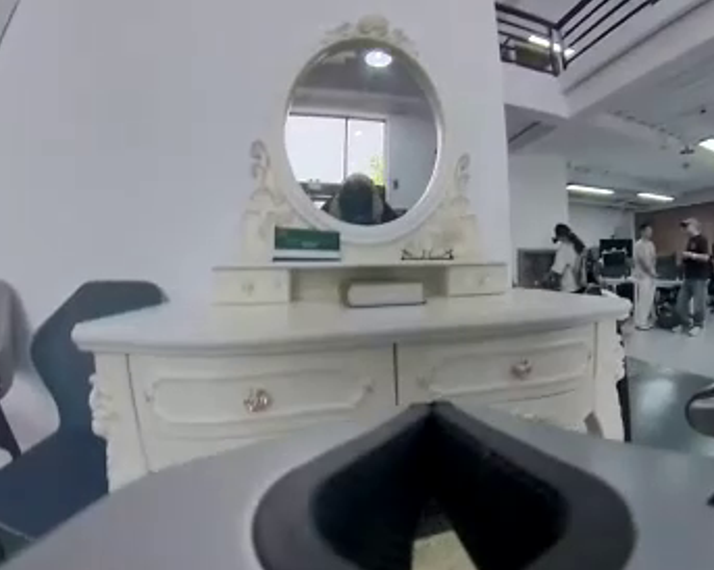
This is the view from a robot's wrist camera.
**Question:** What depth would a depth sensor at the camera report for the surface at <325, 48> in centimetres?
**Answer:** about 69 cm

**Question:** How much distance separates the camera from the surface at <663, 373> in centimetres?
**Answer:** about 153 cm

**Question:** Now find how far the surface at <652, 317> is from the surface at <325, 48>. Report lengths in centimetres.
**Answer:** about 467 cm

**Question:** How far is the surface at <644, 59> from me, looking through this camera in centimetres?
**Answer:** about 127 cm

